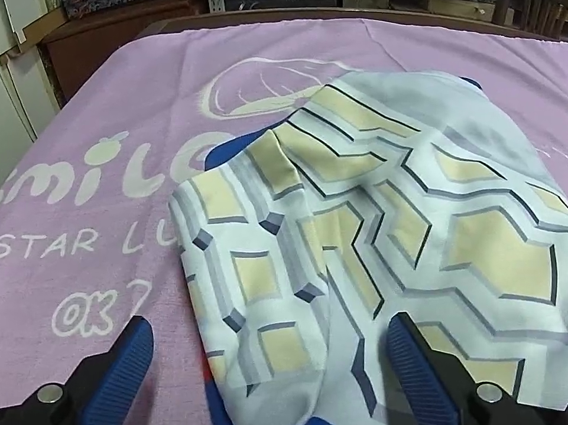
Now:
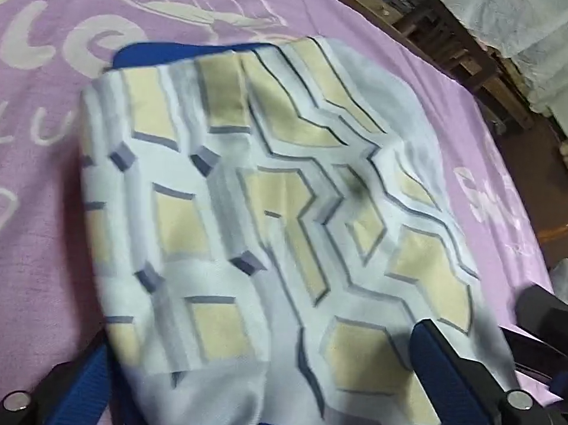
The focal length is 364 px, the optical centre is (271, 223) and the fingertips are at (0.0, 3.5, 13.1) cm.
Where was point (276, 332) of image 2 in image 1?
[333, 345]
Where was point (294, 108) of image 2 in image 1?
[332, 150]
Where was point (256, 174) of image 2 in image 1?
[313, 219]
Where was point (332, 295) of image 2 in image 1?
[387, 304]
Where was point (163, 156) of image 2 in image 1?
[235, 230]
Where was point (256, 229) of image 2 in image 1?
[314, 264]
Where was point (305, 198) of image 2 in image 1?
[355, 224]
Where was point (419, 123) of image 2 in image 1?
[462, 103]
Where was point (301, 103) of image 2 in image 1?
[336, 143]
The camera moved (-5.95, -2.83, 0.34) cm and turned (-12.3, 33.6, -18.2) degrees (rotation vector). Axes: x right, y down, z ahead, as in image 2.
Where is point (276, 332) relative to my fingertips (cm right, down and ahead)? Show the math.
Match in image 1: (333, 345)
Lens distortion: small
Without the rotation = (333, 345) rotated by (12.3, -33.6, 18.2) degrees = (82, 248)
Shift in x = 82 - 276 = -194 px
Pixels from centre = 82 - 271 = -189 px
Depth = (focal length · move right - pixels from centre · move ahead) / shift = (364 · (-5.95) - (-189) · 0.34) / (-194) = (-2165.8 - (-64.26)) / (-194) = -2101.54 / (-194) = 10.8 cm
Right of the camera = (x - centre x) · depth / focal length = (276 - 271) · 10.8 / 364 = 0.1 cm
Down from the camera = (y - centre y) · depth / focal length = (332 - 223) · 10.8 / 364 = 3.2 cm
From the fingertips = (right, down, depth) - fingertips = (0.1, 3.2, 10.8) - (0.0, 3.5, 13.1) = (0.1, -0.3, -2.3) cm
Between the fingers? yes
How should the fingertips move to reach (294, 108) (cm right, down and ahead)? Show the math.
Match in image 1: (332, 150)
Lens distortion: small
Without the rotation = (332, 150) rotated by (12.3, -33.6, 18.2) degrees = (146, 45)
Shift in x = 146 - 294 = -148 px
Pixels from centre = 146 - 271 = -125 px
Depth = (focal length · move right - pixels from centre · move ahead) / shift = (364 · (-5.95) - (-125) · 0.34) / (-148) = (-2165.8 - (-42.5)) / (-148) = -2123.3 / (-148) = 14.3 cm
Right of the camera ≈ 1.0 cm
Down from the camera ≈ -4.7 cm
From the fingertips = (right, down, depth) - fingertips = (1.0, -4.7, 14.3) - (0.0, 3.5, 13.1) = (1.0, -8.2, 1.2) cm
Between the fingers? no
